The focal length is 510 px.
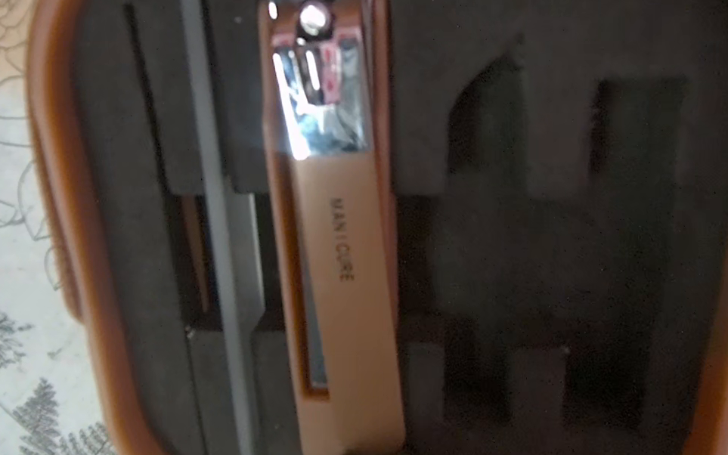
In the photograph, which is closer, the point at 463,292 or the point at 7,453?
the point at 463,292

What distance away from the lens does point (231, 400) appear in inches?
3.82

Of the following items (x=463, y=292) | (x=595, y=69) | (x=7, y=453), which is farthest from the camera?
(x=7, y=453)

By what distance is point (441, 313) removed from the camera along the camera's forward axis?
0.301 feet

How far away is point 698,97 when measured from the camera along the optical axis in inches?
2.69

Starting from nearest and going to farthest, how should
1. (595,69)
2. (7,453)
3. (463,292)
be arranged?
1. (595,69)
2. (463,292)
3. (7,453)

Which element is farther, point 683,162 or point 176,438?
point 176,438

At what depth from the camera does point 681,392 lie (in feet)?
0.28

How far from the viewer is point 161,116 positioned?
0.258 ft

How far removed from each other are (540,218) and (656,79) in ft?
0.08

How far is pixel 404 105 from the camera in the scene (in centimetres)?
7.4

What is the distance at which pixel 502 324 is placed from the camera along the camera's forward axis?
91 mm

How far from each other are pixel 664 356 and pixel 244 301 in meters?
0.07

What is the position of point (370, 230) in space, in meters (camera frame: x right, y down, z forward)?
(0.001, 0.000, 0.079)

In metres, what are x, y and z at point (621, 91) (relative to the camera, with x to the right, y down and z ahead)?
(0.038, -0.019, 0.074)

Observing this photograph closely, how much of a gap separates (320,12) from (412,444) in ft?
0.23

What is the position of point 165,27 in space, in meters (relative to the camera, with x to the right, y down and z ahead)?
(-0.029, -0.027, 0.074)

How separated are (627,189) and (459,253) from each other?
2.8 centimetres

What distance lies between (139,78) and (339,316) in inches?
1.82

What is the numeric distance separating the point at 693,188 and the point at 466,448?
2.19 inches

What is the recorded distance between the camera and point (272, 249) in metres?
0.09

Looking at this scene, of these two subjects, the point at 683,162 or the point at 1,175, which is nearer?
the point at 683,162

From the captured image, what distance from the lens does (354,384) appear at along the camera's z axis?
89 millimetres
